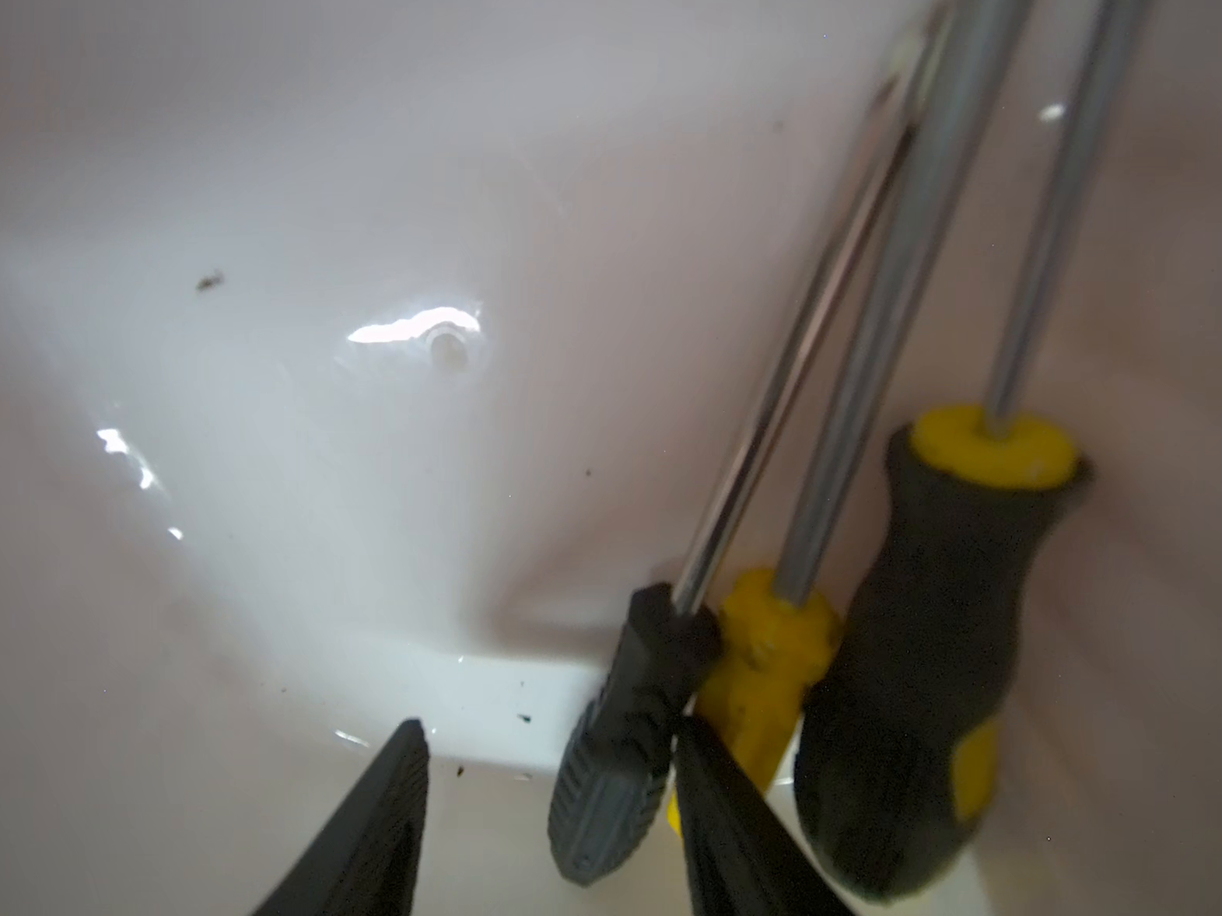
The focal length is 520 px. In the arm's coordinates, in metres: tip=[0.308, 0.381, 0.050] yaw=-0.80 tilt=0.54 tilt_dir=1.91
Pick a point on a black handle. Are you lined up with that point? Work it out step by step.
Black handle: pixel (653, 697)
Where the gripper would land: (576, 735)
Offset right in the image ≈ 0.014 m
Offset up in the image ≈ 0.012 m
Image right, in the arm's axes = (cos(yaw), sin(yaw)) = (cos(-0.80), sin(-0.80)) = (0.697, -0.717)
Image up, in the arm's axes = (-sin(yaw), cos(yaw)) = (0.717, 0.697)
Move = offset right × image right + offset up × image up = 0.014 × (0.697, -0.717) + 0.012 × (0.717, 0.697) = (0.018, -0.002) m
New position = tip + move = (0.308, 0.381) + (0.018, -0.002) = (0.326, 0.379) m
Distance to move = √(0.018² + (-0.002)²) = 0.018 m
Lined up (within 0.02 m)? 0.018 < 0.02, so yes
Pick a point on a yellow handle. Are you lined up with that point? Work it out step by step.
Yellow handle: pixel (782, 641)
Where the gripper would land: (576, 735)
Offset right in the image ≈ 0.032 m
Offset up in the image ≈ 0.022 m
Image right, in the arm's axes = (cos(yaw), sin(yaw)) = (cos(-0.80), sin(-0.80)) = (0.697, -0.717)
Image up, in the arm's axes = (-sin(yaw), cos(yaw)) = (0.717, 0.697)
Move = offset right × image right + offset up × image up = 0.032 × (0.697, -0.717) + 0.022 × (0.717, 0.697) = (0.038, -0.008) m
New position = tip + move = (0.308, 0.381) + (0.038, -0.008) = (0.346, 0.373) m
Distance to move = √(0.038² + (-0.008)²) = 0.039 m
Lined up (within 0.02 m)? 0.039 ≥ 0.02, so no
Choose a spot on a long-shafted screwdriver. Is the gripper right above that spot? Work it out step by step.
Long-shafted screwdriver: pixel (896, 762)
Where the gripper would land: (576, 735)
Offset right in the image ≈ 0.051 m
Offset up in the image ≈ 0.009 m, ignoring height (the point only appears below the landing spot because of the viewpoint)
Image right, in the arm's axes = (cos(yaw), sin(yaw)) = (cos(-0.80), sin(-0.80)) = (0.697, -0.717)
Image up, in the arm's axes = (-sin(yaw), cos(yaw)) = (0.717, 0.697)
Move = offset right × image right + offset up × image up = 0.051 × (0.697, -0.717) + 0.009 × (0.717, 0.697) = (0.042, -0.030) m
New position = tip + move = (0.308, 0.381) + (0.042, -0.030) = (0.350, 0.351) m
Distance to move = √(0.042² + (-0.030)²) = 0.052 m
Lined up (within 0.02 m)? 0.052 ≥ 0.02, so no
